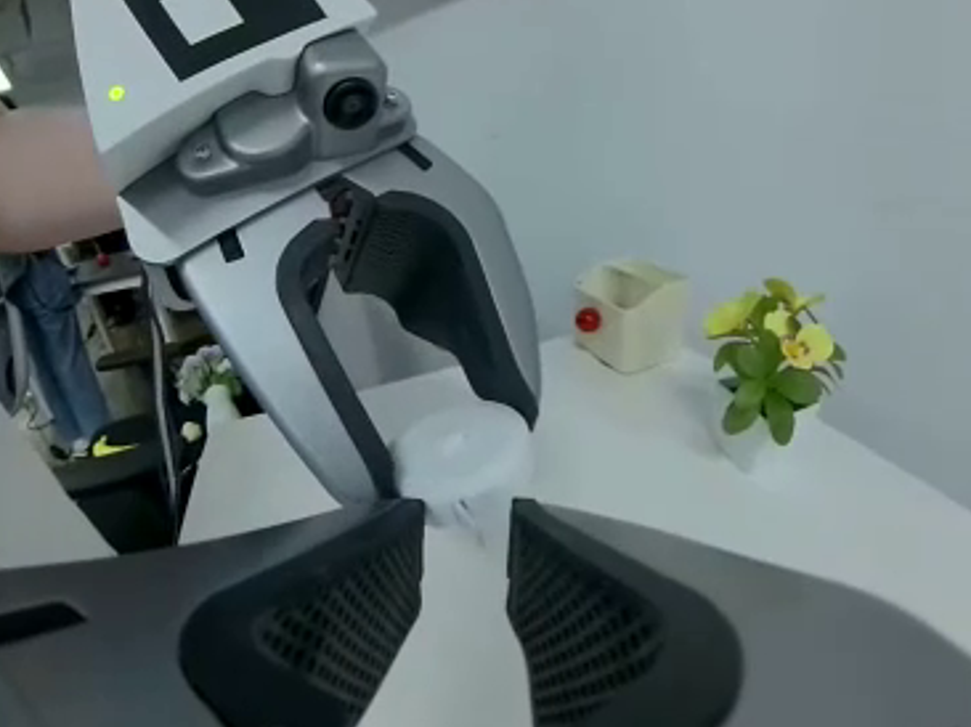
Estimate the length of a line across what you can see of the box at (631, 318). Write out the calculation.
True span ≈ 13.5 cm
Edge pixels: (574, 318), (683, 318)
Span in pixels = 683 - 574 = 109 px
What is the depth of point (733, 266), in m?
0.571
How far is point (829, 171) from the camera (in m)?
0.436
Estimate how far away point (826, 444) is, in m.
0.307
